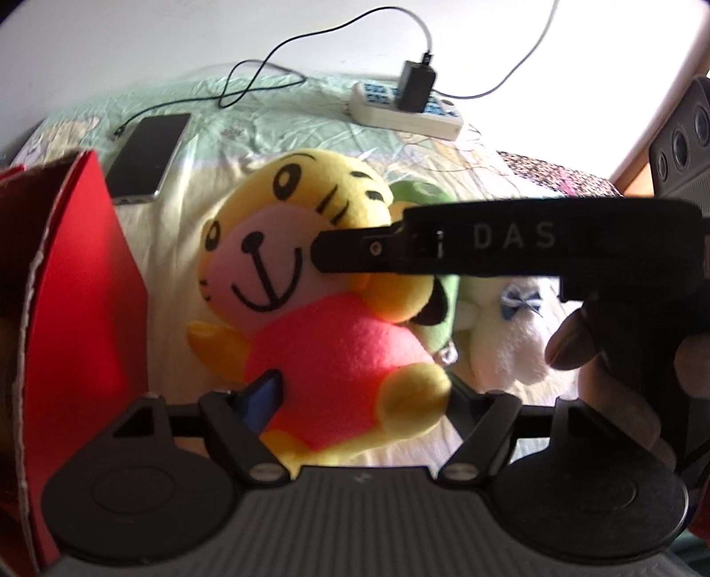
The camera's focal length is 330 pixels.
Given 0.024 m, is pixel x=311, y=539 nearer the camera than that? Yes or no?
no
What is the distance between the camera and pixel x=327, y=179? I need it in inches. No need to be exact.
about 6 in
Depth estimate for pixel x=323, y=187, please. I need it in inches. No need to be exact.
about 6 in
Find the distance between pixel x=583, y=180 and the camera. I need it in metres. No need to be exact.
about 0.87 m
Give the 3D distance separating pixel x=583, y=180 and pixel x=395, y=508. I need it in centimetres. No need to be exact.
about 117 cm
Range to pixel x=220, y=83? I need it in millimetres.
about 420 mm
